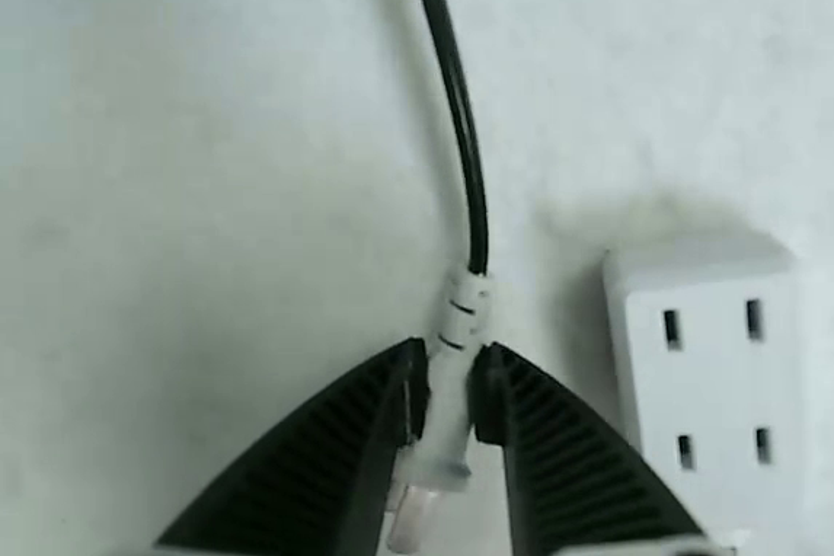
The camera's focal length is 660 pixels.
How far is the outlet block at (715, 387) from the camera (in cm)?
9.9
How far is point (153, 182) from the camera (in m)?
0.133
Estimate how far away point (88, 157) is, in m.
0.134
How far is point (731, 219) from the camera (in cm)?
11.6
